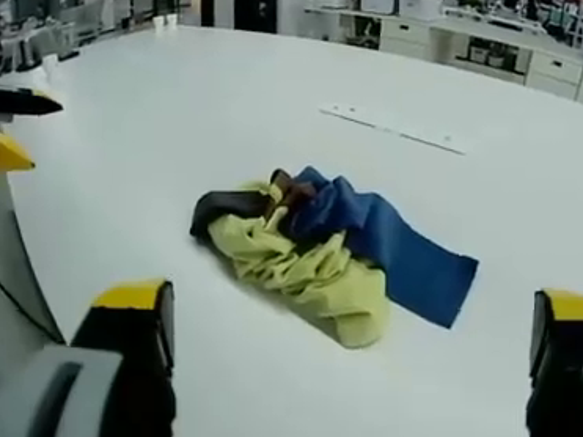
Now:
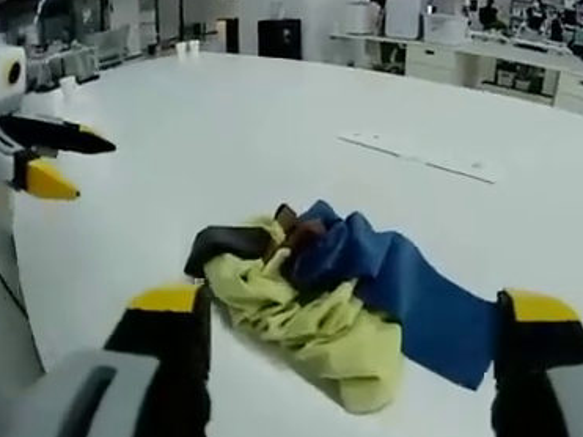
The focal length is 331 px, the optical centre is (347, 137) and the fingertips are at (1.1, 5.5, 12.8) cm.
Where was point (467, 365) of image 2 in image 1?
[442, 307]
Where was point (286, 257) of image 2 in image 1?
[284, 214]
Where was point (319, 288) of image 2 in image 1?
[313, 240]
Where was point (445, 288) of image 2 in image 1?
[419, 241]
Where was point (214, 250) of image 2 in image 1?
[217, 212]
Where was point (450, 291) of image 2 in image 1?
[423, 244]
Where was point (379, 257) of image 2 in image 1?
[363, 213]
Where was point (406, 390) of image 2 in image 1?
[392, 327]
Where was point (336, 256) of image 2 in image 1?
[327, 214]
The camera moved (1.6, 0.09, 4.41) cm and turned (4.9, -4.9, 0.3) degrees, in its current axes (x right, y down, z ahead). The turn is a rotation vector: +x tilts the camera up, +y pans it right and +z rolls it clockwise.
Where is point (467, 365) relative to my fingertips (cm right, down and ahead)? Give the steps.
In image 1: (442, 307)
Lens distortion: too large to triangulate
Depth ≈ 19.8 cm
Right of the camera ≈ 9.2 cm
Down from the camera ≈ 17.6 cm
From the fingertips = (right, down, depth) − fingertips = (9.2, 17.6, 19.8) − (1.1, 5.5, 12.8) = (8.1, 12.1, 7.0) cm
Would the fingertips close on that exact spot? no
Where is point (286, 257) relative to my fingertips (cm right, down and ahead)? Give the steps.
In image 1: (284, 214)
Lens distortion: small
With the camera's turn undone = (284, 214) rotated by (-4.9, 4.9, -0.3) degrees = (312, 244)
Parallax in x = 312 − 286 = 26 px
Pixels from centre = 312 − 347 = -35 px
Depth = (focal length × move right − pixels from centre × move ahead) / parallax = (331 × 1.6 − (-35) × 4.41) / 26 = (529.6 − (-154.35)) / 26 = 683.95 / 26 = 26.3 cm
Right of the camera ≈ -5.1 cm
Down from the camera ≈ 10.1 cm
From the fingertips = (right, down, depth) − fingertips = (-5.1, 10.1, 26.3) − (1.1, 5.5, 12.8) = (-6.2, 4.6, 13.5) cm
Would the fingertips close on that exact spot? no
